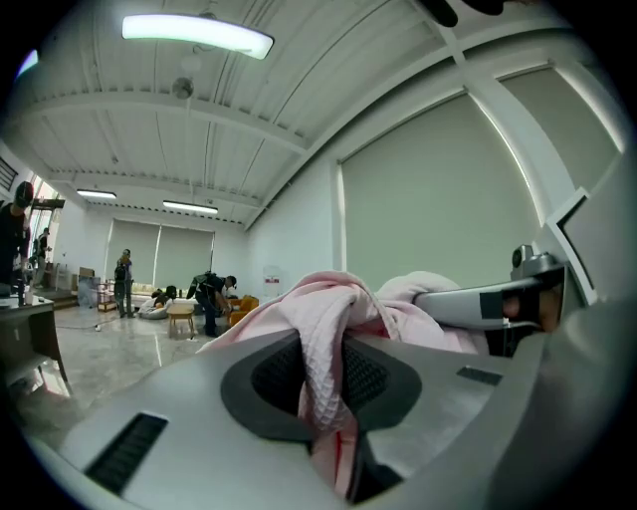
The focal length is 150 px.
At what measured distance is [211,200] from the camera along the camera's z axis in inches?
120.53

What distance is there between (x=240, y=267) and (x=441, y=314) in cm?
500.8

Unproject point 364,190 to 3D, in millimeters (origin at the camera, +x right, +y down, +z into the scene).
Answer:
(485, -652, 1416)

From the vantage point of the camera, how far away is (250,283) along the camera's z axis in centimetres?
416.0

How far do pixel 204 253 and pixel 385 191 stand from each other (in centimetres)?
514.9

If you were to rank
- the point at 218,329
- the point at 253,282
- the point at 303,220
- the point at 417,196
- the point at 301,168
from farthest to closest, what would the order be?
the point at 253,282 > the point at 218,329 > the point at 301,168 > the point at 303,220 > the point at 417,196

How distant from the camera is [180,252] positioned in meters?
3.74

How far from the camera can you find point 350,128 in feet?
4.55

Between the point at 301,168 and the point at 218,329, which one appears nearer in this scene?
the point at 301,168

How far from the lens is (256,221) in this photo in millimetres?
4193

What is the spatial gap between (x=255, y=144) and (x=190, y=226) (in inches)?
139.97

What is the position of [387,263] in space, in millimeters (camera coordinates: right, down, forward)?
(579, 67, 1164)

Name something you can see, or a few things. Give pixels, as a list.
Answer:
- cloth (320, 344)

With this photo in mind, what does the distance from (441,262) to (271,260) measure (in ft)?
8.64

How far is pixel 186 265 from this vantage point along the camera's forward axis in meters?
3.82

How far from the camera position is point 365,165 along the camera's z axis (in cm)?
142.4

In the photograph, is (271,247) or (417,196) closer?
(417,196)

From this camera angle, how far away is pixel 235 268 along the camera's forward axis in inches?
170.32
